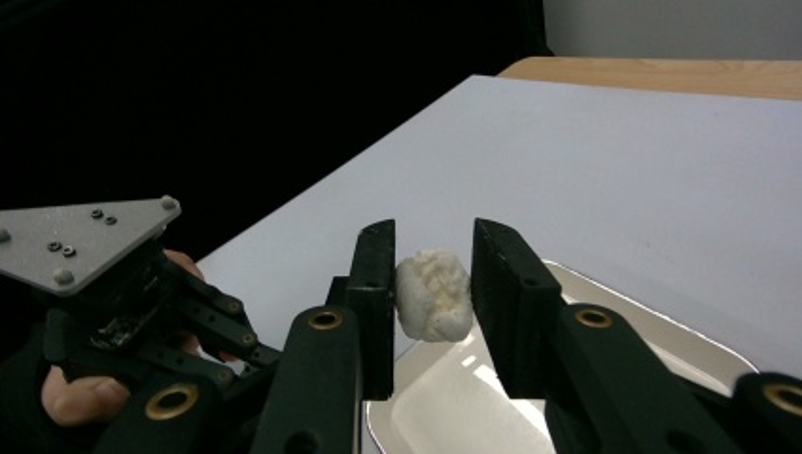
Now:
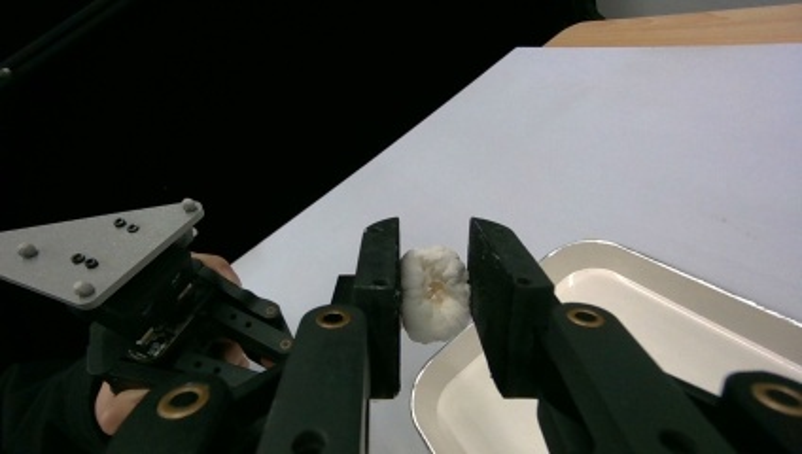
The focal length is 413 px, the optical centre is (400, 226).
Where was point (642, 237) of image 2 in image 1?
[580, 258]
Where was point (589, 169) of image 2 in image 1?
[535, 193]
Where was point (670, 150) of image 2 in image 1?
[606, 180]
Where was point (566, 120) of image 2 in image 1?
[517, 147]
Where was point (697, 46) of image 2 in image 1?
[630, 88]
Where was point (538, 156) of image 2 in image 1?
[490, 179]
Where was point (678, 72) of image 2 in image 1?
[614, 111]
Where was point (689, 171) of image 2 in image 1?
[621, 200]
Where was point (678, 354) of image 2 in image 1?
hidden
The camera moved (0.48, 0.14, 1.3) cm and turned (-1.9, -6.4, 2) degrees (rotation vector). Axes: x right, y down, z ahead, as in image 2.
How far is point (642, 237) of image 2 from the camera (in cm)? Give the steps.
Match in image 1: (580, 258)
Lens distortion: small
Corrected for the turn = (580, 258) rotated by (1.9, 6.4, -2) degrees = (638, 238)
Disparity in x = 638 - 642 = -4 px, too small to triangulate
Depth by eye ≈ 25.0 cm
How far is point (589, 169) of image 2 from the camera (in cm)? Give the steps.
Match in image 1: (535, 193)
Lens distortion: small
Corrected for the turn = (535, 193) rotated by (1.9, 6.4, -2) degrees = (587, 172)
Disparity in y = 172 - 169 = 3 px, too small to triangulate
Depth by eye ≈ 31.9 cm
